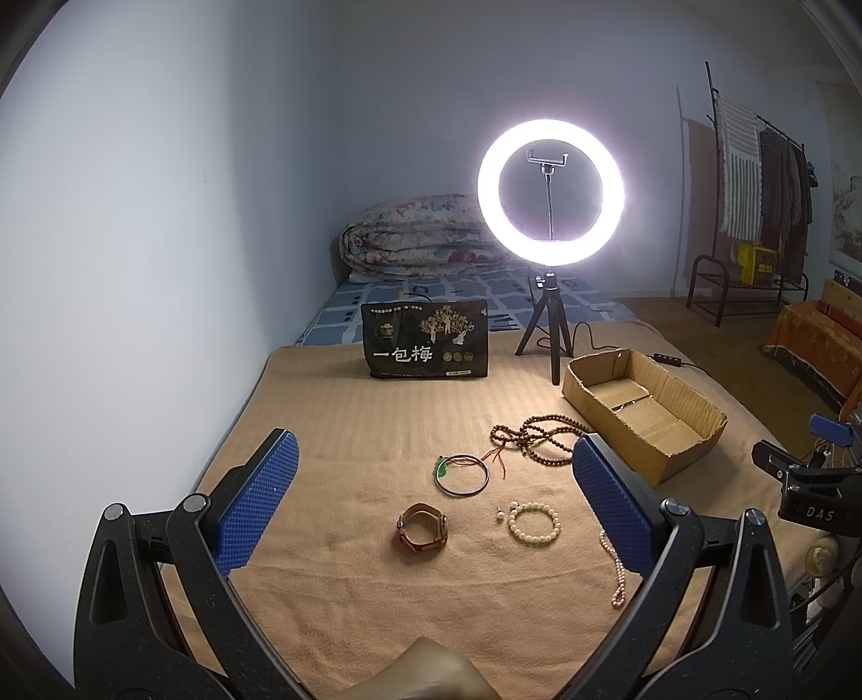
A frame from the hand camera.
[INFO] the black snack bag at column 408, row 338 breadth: 5.7 inches
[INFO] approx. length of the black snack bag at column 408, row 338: 9.1 inches
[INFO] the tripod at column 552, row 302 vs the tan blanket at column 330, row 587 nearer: The tan blanket
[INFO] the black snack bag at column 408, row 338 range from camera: 24.3 inches
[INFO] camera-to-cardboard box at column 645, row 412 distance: 18.4 inches
